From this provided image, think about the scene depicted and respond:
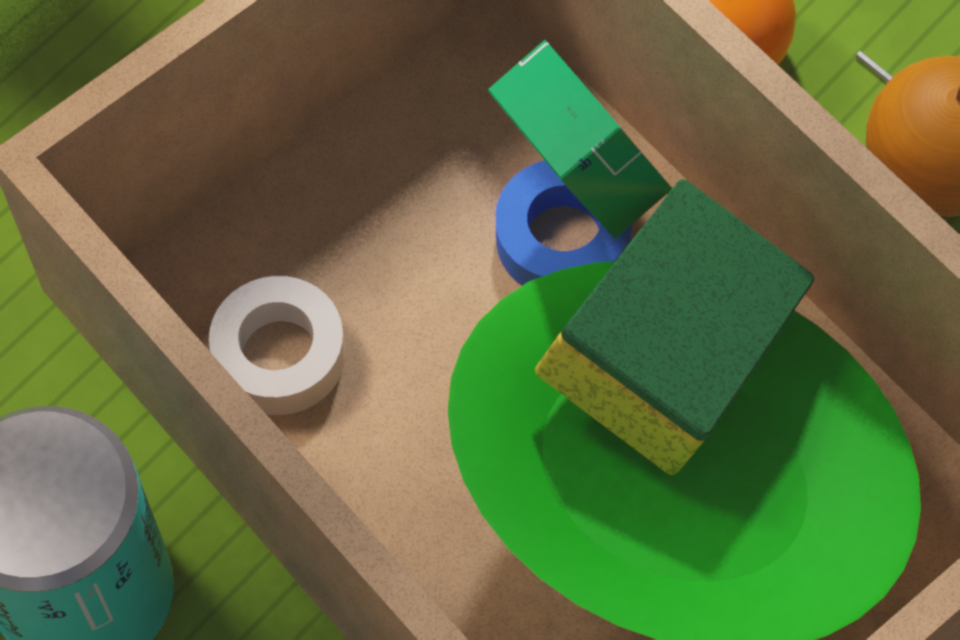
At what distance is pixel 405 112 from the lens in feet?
3.64

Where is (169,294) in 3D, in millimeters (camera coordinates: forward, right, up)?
(1073, -134, 11)

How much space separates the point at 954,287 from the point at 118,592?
1.111 ft

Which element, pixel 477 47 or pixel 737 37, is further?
pixel 477 47

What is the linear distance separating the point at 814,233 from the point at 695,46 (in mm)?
93

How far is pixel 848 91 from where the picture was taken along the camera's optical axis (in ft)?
3.65

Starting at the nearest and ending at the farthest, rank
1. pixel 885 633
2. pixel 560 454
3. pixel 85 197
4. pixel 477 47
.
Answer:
pixel 885 633 < pixel 560 454 < pixel 85 197 < pixel 477 47

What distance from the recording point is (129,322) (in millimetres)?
950

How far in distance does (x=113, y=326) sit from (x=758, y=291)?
256 millimetres

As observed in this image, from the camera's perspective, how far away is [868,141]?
41.86 inches

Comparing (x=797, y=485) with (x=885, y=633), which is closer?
(x=885, y=633)

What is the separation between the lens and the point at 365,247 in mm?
1081

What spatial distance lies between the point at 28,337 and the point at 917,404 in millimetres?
381

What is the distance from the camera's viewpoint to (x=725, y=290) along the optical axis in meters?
0.97

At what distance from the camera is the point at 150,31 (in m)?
1.13

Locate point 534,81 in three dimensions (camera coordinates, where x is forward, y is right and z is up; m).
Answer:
(0.995, 0.022, 0.096)

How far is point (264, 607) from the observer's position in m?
1.01

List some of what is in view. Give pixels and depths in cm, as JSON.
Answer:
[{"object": "plate", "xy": [710, 530], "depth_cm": 94.8}, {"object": "sponge", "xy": [676, 327], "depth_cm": 94.6}]
